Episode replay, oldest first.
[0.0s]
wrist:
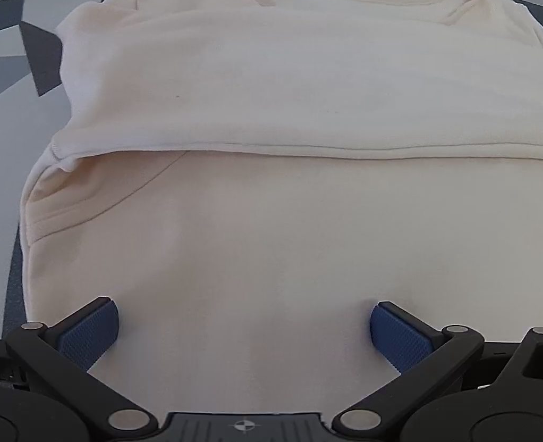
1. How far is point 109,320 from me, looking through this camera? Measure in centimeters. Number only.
12.9
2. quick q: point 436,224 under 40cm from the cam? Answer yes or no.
Yes.
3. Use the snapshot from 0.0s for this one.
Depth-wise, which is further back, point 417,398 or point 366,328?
point 366,328
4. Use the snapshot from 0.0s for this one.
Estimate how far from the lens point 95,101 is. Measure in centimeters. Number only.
17.1
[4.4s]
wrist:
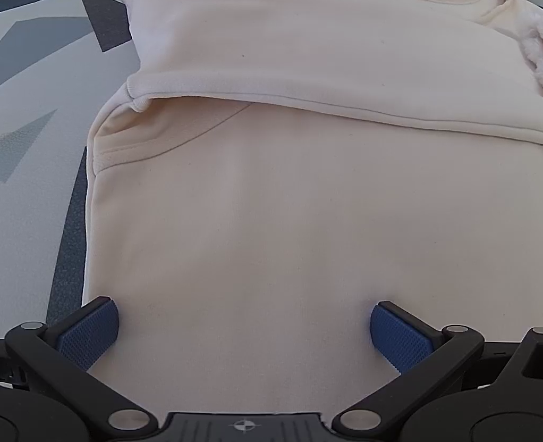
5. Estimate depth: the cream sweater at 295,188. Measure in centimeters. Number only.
18.3
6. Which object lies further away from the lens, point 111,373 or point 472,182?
point 472,182
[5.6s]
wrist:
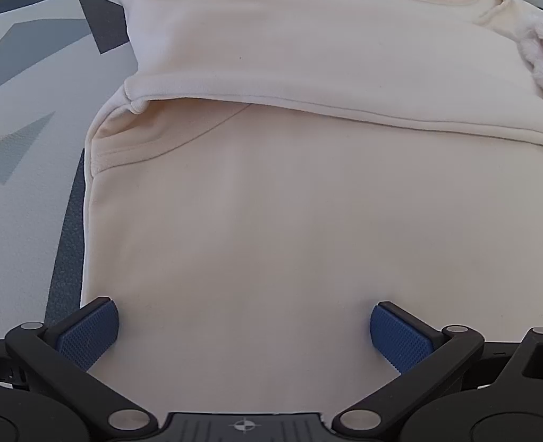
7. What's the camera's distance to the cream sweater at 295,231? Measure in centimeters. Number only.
17.2
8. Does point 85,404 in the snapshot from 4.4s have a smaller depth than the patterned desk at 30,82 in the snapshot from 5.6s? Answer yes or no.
Yes.
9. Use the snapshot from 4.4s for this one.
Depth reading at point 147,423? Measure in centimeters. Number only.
6.0
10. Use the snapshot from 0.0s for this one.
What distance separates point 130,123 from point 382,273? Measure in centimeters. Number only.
12.7
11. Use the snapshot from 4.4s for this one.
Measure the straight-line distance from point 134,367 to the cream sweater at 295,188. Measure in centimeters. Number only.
10.5
